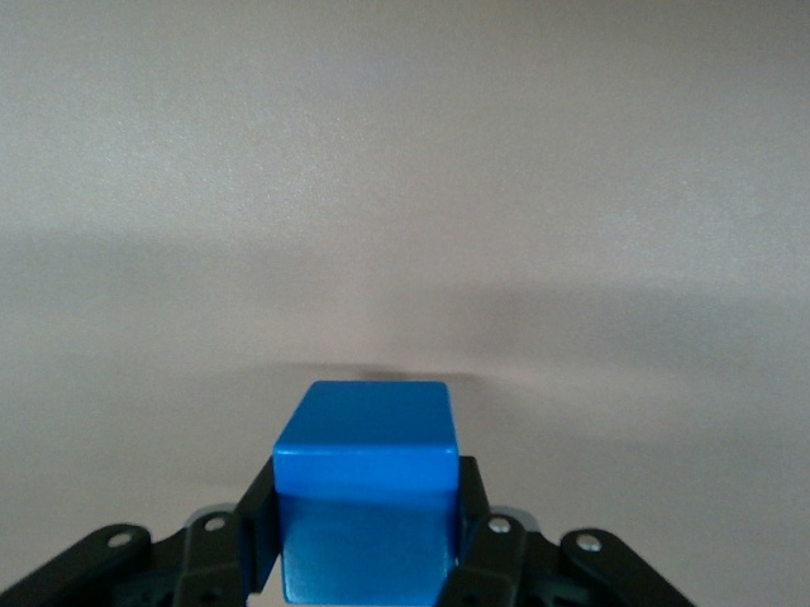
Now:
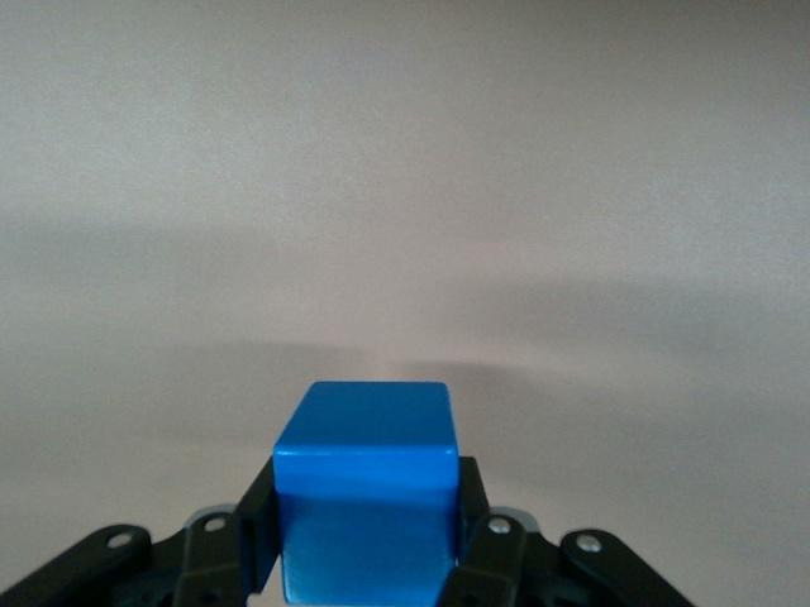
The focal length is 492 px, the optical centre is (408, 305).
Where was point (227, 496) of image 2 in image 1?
hidden
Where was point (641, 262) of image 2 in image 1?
[666, 264]
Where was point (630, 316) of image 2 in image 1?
[655, 330]
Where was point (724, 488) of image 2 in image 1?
[773, 537]
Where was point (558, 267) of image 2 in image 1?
[567, 271]
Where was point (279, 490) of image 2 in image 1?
on the gripper
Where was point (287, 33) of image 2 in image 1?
out of view
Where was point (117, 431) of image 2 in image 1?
[37, 476]
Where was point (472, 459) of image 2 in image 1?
on the gripper
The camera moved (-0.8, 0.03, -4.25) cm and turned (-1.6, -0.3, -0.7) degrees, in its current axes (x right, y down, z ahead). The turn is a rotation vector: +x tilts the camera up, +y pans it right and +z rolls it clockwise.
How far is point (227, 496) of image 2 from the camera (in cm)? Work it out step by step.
Same point in image 1: hidden, so can't triangulate
Depth by eye ≈ 26.7 cm
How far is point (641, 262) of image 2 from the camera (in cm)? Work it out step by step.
Same point in image 1: (666, 264)
Lens distortion: small
With the camera's turn undone = (666, 264) rotated by (1.6, 0.3, 0.7) degrees = (671, 253)
Shift in x = 671 − 641 = 30 px
Pixels from centre = 671 − 408 = 263 px
Depth = (focal length × move right − pixels from centre × move ahead) ÷ shift = (492 × (-0.8) − 263 × (-4.25)) ÷ 30 = (-393.6 − (-1117.75)) ÷ 30 = 724.15 ÷ 30 = 24.1 cm
